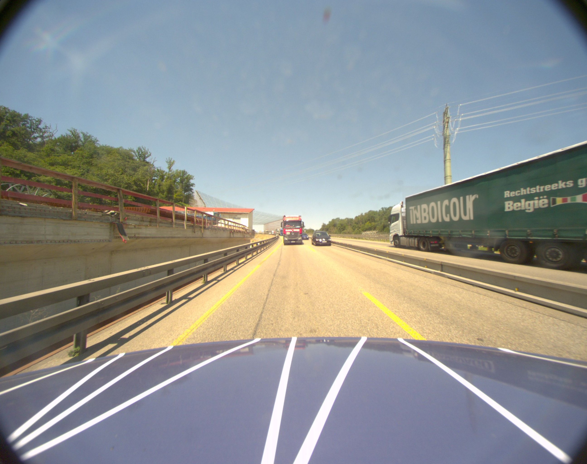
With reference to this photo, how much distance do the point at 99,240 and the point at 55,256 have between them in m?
1.34

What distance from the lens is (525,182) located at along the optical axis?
7.86 m

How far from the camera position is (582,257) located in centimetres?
639

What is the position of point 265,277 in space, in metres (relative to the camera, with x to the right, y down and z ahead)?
(-1.11, 1.66, 7.93)

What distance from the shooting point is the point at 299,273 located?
8.45m

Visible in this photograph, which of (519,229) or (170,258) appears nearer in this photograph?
(519,229)

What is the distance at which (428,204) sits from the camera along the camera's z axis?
1356 centimetres

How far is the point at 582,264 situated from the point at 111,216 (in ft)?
57.5

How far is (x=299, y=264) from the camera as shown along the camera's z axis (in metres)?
10.7

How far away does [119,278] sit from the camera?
1104 centimetres

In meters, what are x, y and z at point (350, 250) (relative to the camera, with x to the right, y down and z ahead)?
(4.64, 1.35, 17.31)

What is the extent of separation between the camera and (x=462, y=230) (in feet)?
35.5

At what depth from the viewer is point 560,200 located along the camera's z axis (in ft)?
22.4

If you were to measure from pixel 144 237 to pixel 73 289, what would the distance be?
143 inches

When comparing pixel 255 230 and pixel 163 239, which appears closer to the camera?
pixel 163 239

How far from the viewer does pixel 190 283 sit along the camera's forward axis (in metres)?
5.18

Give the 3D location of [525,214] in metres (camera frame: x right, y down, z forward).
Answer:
(8.83, -0.74, 7.87)

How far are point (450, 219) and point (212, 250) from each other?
23.3 metres

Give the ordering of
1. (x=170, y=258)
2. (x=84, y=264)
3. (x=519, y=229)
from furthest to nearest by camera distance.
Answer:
(x=170, y=258) > (x=84, y=264) > (x=519, y=229)

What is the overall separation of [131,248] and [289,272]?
30.1 ft

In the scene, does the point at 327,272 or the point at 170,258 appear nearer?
the point at 327,272

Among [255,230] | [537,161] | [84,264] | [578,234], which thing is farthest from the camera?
[255,230]

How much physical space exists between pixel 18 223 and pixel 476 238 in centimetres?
1742
